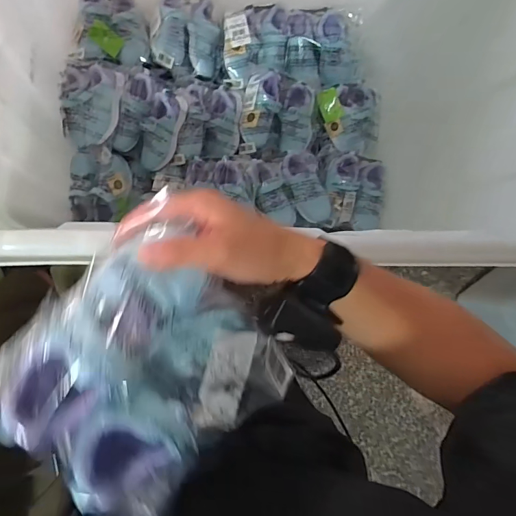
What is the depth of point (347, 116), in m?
0.965
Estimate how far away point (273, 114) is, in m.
0.949
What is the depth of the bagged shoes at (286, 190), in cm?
95.5
